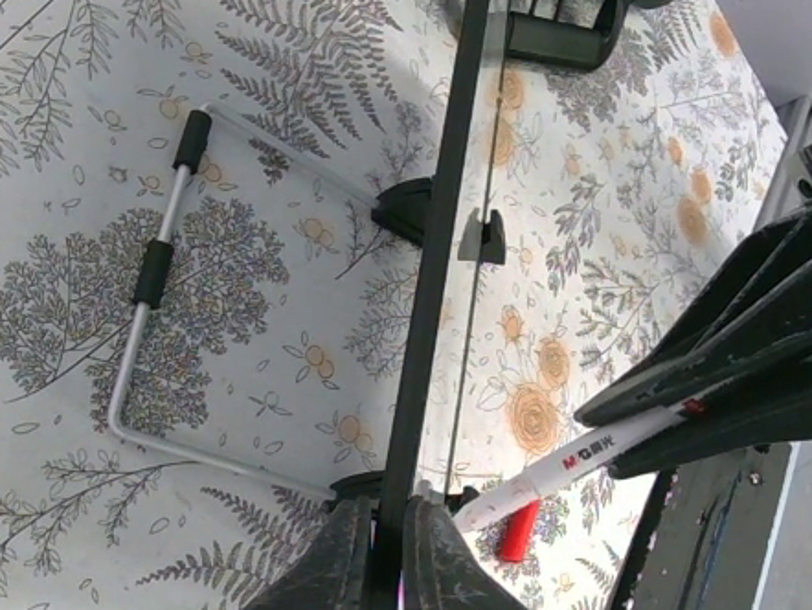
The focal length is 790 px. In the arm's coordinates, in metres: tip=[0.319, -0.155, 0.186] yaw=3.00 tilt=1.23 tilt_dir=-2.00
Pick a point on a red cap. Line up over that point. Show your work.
Red cap: at (520, 546)
Where the gripper would land: (97, 572)
Error right in the image ~ 0.212 m
Error up in the image ~ 0.023 m
Image right, in the arm's axes = (cos(yaw), sin(yaw)) = (cos(3.00), sin(3.00)) = (-0.990, 0.141)
Image up, in the arm's axes = (-sin(yaw), cos(yaw)) = (-0.141, -0.990)
Move = error right * image right + error up * image up = 0.212 * (-0.990, 0.141) + 0.023 * (-0.141, -0.990) = (-0.213, 0.007) m
New position = tip + move = (0.319, -0.155) + (-0.213, 0.007) = (0.106, -0.148) m
Distance to move = sqrt((-0.213)**2 + 0.007**2) = 0.213 m
Lined up before moving (within 0.02 m)? 0.213 >= 0.02, so no
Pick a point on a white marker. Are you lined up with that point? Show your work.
White marker: at (607, 441)
Where the gripper would land: (97, 572)
Error right in the image ~ 0.081 m
Error up in the image ~ 0.030 m
Image right, in the arm's axes = (cos(yaw), sin(yaw)) = (cos(3.00), sin(3.00)) = (-0.990, 0.141)
Image up, in the arm's axes = (-sin(yaw), cos(yaw)) = (-0.141, -0.990)
Move = error right * image right + error up * image up = 0.081 * (-0.990, 0.141) + 0.030 * (-0.141, -0.990) = (-0.084, -0.018) m
New position = tip + move = (0.319, -0.155) + (-0.084, -0.018) = (0.235, -0.173) m
Distance to move = sqrt((-0.084)**2 + (-0.018)**2) = 0.086 m
Lined up (within 0.02 m)? 0.086 >= 0.02, so no
